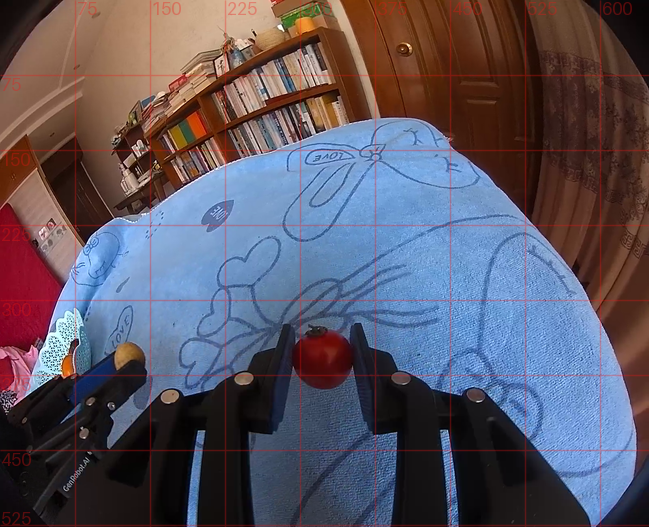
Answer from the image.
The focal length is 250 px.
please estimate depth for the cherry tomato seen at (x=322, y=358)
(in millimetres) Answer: 106mm
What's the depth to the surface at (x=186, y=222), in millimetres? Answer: 388mm
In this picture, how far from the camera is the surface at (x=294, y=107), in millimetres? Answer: 1015mm
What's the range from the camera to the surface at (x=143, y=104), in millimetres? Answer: 1258mm
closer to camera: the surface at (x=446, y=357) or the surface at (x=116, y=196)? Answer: the surface at (x=446, y=357)
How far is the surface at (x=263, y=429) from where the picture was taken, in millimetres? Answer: 64mm
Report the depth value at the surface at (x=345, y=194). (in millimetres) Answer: 267mm
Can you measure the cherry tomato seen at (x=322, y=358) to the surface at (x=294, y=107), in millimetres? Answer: 1222mm
